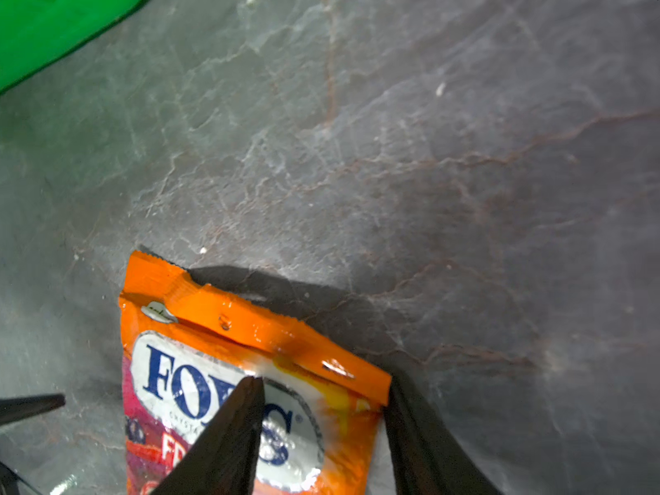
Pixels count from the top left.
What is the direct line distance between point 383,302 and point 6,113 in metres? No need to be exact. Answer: 0.26 meters.
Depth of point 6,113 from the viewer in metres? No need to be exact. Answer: 0.18 meters.
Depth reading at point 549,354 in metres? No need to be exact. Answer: 0.08 meters.
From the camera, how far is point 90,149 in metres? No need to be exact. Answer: 0.15 meters.
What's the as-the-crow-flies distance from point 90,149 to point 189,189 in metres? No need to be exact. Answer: 0.08 meters.
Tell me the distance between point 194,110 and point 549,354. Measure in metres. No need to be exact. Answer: 0.15 meters.
